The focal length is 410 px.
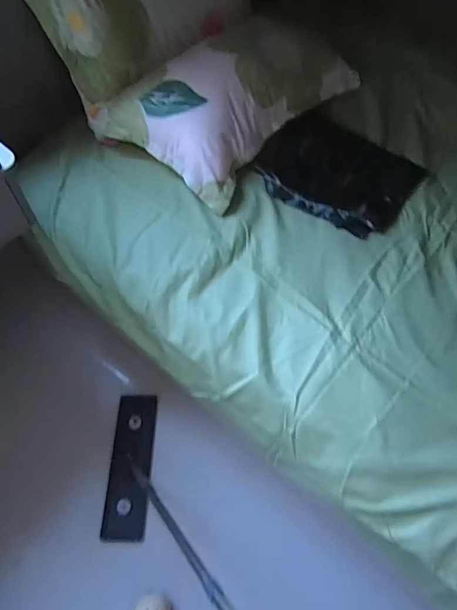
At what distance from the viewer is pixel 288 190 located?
1036 mm

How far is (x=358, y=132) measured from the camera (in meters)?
1.186

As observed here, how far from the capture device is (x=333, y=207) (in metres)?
1.005

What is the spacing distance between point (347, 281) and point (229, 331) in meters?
0.289

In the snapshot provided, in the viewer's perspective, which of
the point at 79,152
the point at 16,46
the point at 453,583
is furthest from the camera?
the point at 79,152

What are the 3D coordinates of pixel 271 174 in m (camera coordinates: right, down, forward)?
(0.109, -0.334, 1.052)

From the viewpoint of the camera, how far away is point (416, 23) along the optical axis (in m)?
1.232

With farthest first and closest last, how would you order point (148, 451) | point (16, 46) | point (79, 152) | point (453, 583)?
point (148, 451) → point (79, 152) → point (16, 46) → point (453, 583)

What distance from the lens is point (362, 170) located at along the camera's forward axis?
1.078 metres

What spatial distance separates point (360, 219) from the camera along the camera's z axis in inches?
38.73

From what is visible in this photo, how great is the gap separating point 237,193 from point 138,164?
26.4 centimetres

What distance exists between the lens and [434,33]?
4.050ft

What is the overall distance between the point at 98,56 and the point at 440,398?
1079mm

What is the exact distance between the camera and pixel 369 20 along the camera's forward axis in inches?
49.41

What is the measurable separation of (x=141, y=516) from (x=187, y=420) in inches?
11.31

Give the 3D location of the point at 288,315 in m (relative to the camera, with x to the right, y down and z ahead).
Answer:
(0.132, 0.023, 0.913)

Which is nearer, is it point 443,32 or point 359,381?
point 359,381

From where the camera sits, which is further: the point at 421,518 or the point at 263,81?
the point at 263,81

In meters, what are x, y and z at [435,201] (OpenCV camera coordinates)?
(0.532, -0.265, 1.059)

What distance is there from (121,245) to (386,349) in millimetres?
641

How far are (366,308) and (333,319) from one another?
3.14 inches

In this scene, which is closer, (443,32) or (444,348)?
(444,348)

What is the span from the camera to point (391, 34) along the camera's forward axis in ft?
4.139
